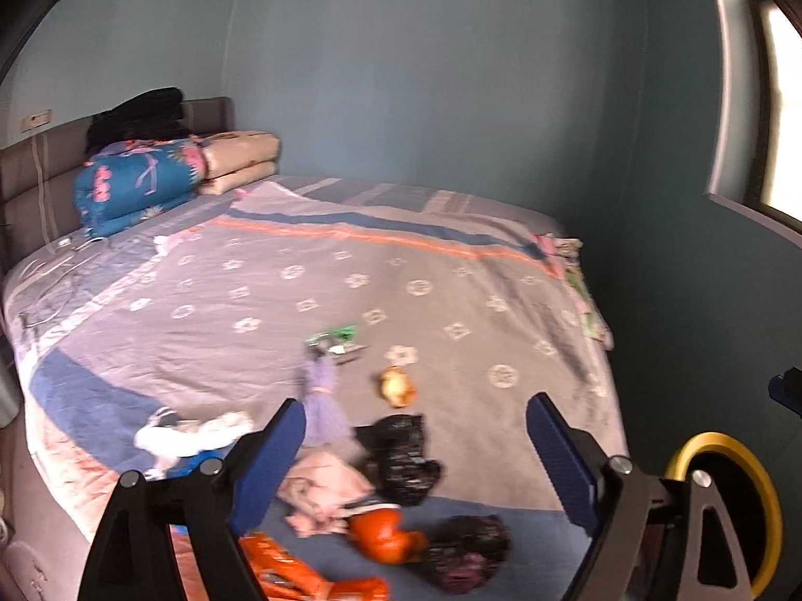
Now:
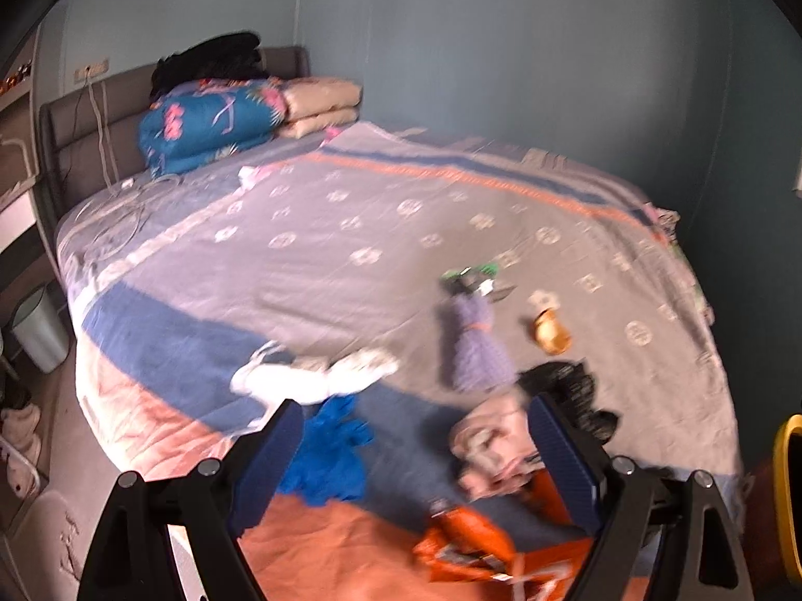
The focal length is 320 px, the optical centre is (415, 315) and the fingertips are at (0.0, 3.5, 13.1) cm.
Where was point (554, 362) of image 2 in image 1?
[396, 415]
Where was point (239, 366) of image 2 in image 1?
[140, 427]
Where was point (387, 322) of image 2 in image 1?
[254, 387]
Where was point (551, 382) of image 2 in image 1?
[385, 436]
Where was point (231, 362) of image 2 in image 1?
[135, 424]
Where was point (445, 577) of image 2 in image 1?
[271, 594]
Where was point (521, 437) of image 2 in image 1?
[340, 486]
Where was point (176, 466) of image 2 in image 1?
[99, 504]
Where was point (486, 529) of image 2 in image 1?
[286, 560]
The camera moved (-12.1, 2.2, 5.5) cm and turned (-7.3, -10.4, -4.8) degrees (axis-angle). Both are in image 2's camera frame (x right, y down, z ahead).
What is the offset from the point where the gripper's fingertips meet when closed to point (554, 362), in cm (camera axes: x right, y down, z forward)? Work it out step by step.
In image 1: (396, 415)
Lens distortion: too large to triangulate
Depth: about 33.4 cm
Right of the camera: about 15.7 cm
Down from the camera: about 5.3 cm
Offset = (right, down, depth) - fingertips = (15.7, 5.3, 33.4) - (0.0, 3.5, 13.1) = (15.7, 1.8, 20.3) cm
Between the fingers? no
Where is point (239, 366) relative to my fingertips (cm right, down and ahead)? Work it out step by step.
In image 1: (140, 427)
Lens distortion: too large to triangulate
Depth: about 30.4 cm
Right of the camera: about -19.0 cm
Down from the camera: about 5.5 cm
Offset = (right, down, depth) - fingertips = (-19.0, 5.5, 30.4) - (0.0, 3.5, 13.1) = (-19.0, 2.0, 17.3) cm
Between the fingers? no
